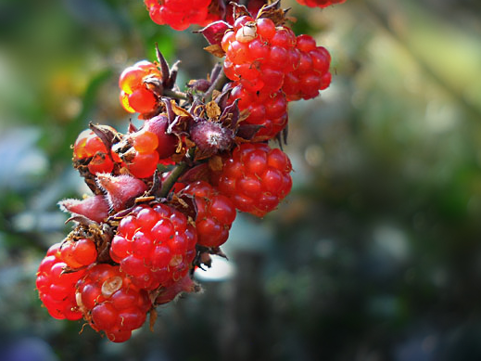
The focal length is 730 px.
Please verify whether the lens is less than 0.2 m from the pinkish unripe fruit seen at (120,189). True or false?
true
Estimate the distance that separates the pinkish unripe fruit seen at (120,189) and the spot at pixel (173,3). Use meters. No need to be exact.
0.03 m
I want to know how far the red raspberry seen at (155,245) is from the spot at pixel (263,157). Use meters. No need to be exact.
0.02 m
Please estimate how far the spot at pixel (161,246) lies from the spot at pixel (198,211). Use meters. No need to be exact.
0.01 m
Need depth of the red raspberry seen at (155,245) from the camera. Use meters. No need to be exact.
0.10 m
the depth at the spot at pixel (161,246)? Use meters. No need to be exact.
0.10 m
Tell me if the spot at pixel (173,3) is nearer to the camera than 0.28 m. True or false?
true
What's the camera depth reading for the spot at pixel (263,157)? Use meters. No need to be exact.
0.11 m
